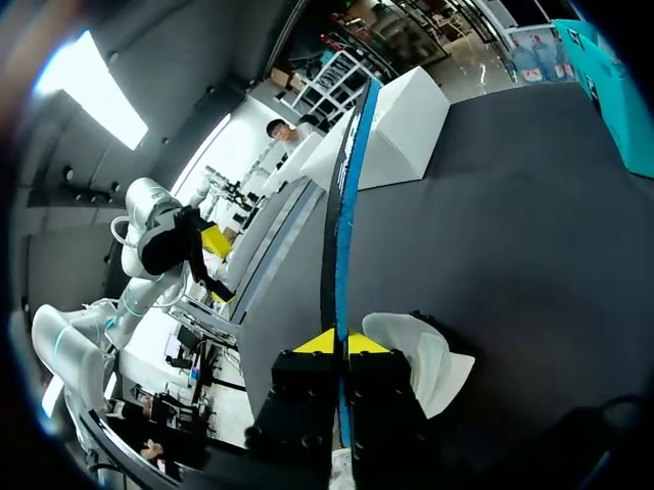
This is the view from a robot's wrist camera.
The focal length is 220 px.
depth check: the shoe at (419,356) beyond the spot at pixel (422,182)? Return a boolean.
False
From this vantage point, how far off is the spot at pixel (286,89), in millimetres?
Maybe 3824mm.
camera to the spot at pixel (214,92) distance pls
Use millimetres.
Around 3148mm.
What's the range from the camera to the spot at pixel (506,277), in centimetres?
I'd say 18.6cm.
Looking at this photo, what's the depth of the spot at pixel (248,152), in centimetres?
398.7cm, roughly.
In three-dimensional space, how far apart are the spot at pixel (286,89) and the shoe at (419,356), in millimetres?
Roughly 5500mm.
